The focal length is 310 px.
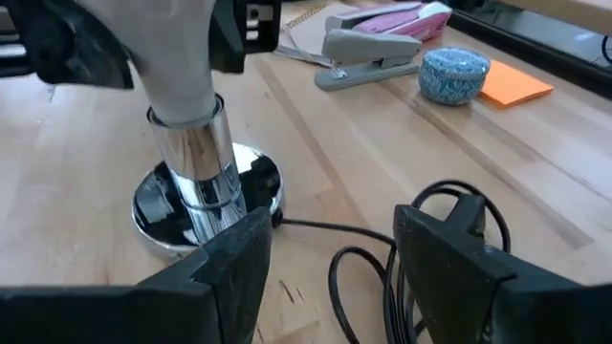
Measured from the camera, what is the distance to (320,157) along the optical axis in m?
0.253

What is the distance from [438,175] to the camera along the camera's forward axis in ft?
0.774

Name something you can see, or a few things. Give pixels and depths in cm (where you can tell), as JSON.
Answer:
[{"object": "black cord", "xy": [390, 298]}, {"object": "socket", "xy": [207, 195], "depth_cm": 18.4}]

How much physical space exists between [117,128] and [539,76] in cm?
44.9

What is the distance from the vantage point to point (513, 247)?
188mm

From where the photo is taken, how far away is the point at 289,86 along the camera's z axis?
0.339 metres

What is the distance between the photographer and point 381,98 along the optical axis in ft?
1.044

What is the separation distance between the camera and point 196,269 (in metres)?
0.064

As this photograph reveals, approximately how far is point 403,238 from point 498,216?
0.448 feet

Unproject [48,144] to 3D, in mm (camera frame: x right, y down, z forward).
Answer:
(-224, -25, 270)

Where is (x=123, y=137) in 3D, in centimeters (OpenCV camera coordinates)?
(-16.1, -3.3, 27.7)

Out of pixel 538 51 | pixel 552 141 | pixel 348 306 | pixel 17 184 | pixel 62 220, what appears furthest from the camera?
pixel 538 51

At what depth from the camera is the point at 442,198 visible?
0.716 ft

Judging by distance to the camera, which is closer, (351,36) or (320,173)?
(320,173)

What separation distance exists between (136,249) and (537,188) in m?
0.277

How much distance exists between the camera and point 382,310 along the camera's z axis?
0.530ft

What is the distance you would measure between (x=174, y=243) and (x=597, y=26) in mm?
512

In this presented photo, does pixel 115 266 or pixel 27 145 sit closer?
pixel 115 266
